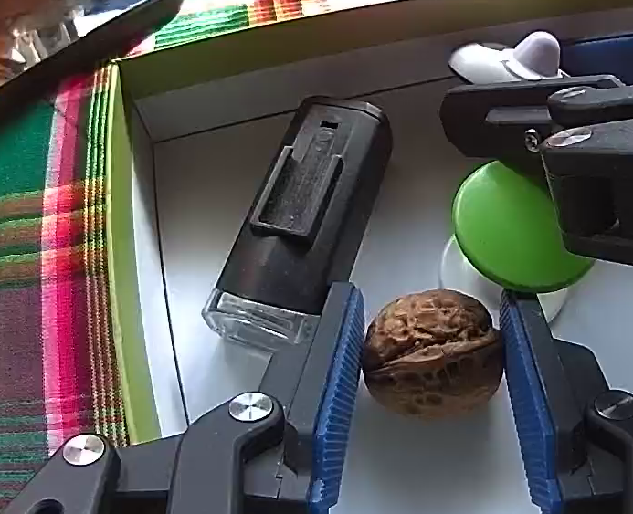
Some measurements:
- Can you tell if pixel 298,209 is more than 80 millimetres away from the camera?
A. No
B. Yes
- B
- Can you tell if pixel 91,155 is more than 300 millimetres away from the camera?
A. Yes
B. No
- B
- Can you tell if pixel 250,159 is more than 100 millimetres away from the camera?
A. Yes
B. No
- A
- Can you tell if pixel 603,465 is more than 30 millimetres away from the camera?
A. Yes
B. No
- A
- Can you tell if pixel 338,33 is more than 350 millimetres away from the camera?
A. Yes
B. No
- B
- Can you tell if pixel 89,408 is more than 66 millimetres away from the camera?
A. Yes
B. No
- A
